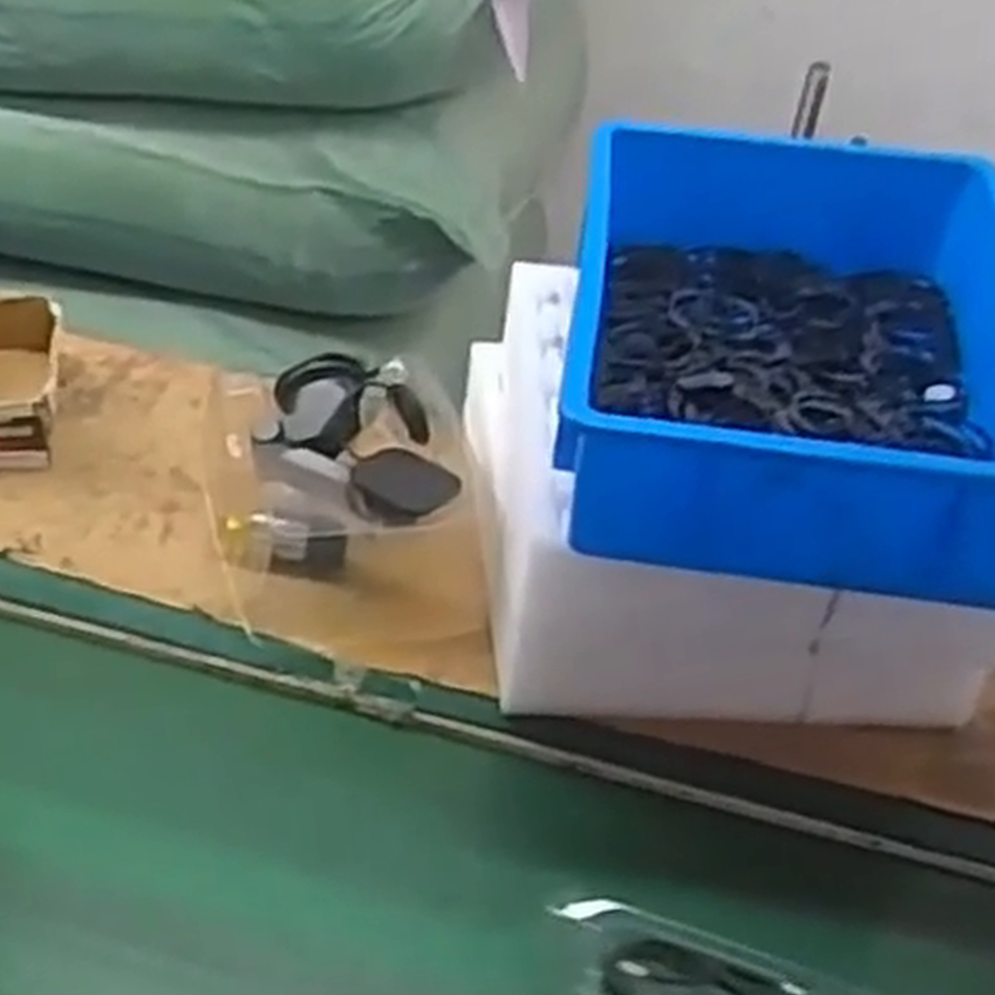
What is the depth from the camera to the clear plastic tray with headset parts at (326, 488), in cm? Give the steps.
Edge pixels: (347, 356), (347, 659)
Real span across the line of sight: about 19.8 cm
Apparent span = 659 - 356 = 303 px
Focal length: about 1360 px
Depth = focal length * real span / apparent span = 1360 * 19.8 / 303 = 88.9 cm
